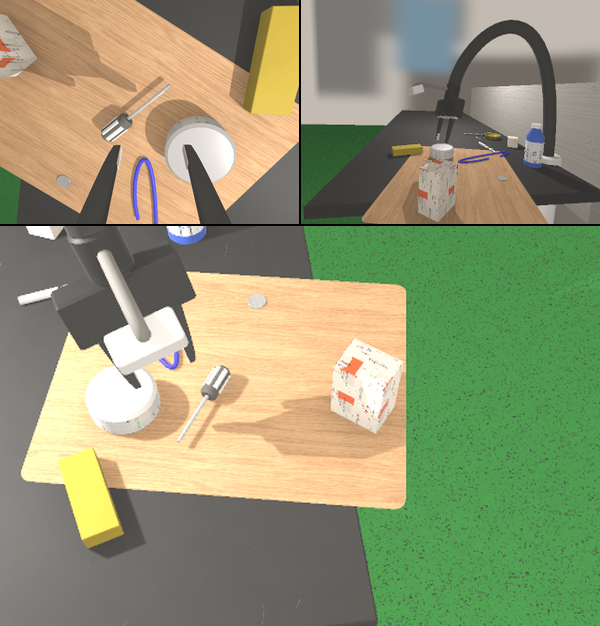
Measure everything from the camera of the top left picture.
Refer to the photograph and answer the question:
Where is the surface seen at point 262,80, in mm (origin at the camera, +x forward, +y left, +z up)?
(177, -120, 33)

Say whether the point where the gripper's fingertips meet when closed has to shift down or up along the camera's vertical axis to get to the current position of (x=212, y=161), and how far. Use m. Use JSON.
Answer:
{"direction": "down", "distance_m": 0.025}

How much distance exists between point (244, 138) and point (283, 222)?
0.494ft

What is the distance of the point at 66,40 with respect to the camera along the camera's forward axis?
0.22 metres

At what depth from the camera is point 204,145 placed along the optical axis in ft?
0.64

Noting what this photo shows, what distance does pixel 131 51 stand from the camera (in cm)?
21.1

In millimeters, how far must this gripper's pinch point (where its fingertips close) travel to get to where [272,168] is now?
182

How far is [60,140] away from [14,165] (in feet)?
0.37

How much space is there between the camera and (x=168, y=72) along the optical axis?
212mm

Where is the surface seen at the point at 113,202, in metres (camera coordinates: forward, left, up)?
(0.286, 0.062, -0.155)

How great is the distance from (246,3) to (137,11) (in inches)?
4.73

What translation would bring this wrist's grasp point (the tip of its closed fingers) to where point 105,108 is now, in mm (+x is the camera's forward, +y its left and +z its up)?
(75, 65, 40)

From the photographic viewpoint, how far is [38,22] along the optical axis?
0.717ft

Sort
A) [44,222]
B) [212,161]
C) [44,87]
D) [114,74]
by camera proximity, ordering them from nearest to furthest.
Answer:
[212,161] → [114,74] → [44,87] → [44,222]

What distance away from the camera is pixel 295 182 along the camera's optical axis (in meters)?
0.23

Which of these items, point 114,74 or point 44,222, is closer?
point 114,74

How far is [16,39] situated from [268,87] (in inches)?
12.11

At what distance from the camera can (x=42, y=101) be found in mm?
250

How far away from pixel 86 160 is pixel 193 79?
0.680 ft

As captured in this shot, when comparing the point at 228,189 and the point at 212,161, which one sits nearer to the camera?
the point at 212,161

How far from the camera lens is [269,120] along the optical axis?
21.1cm

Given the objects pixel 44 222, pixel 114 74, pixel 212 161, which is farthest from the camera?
pixel 44 222

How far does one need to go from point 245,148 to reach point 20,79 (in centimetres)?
33.5

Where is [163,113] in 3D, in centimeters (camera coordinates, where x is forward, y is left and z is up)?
(22.8, -1.8, -0.1)

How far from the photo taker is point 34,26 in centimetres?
22.0

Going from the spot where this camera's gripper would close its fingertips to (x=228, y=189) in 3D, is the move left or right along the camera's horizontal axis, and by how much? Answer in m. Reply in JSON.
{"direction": "right", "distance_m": 0.114}
